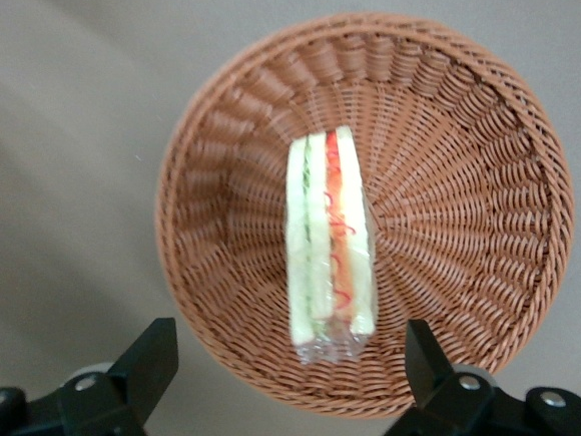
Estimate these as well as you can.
How far is the fingertip position from the basket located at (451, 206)? (Unit: mm) Answer in JSON. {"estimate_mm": 190}
Camera-to-sandwich range? (Unit: mm) Answer in JSON. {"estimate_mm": 226}
With a tolerance of 10mm, is the gripper pointed at the sandwich? Answer in JSON. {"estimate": false}
